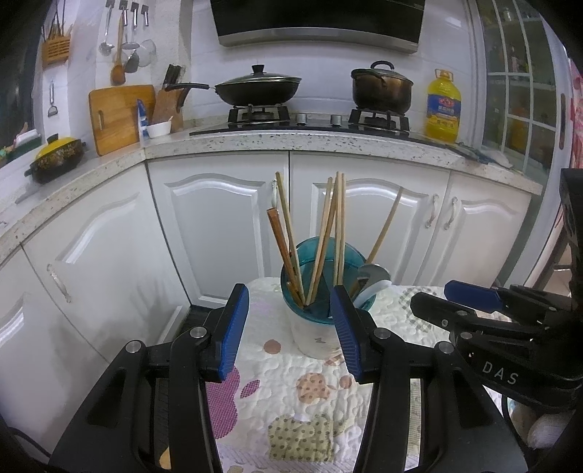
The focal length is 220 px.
(1) How distant is the spot at pixel (249, 204) from the spot at pixel (400, 328)? Answer in centimeters. Round it. Write numbers in words.
Solution: Forty-eight centimetres
(2) Could you estimate how far the spot at pixel (350, 65) is from the camera? Answer in centimeters. Round it. Write numbers in words.
Solution: Seventy-eight centimetres
(3) Report the depth value at the spot at pixel (301, 289). Answer in centimeters. Round it. Write numbers in words.
Solution: Twenty-eight centimetres
(4) What's the distance from my viewpoint to the spot at pixel (385, 279)? Answer in centimeters. Round it. Write numbers in words.
Solution: Twenty-two centimetres
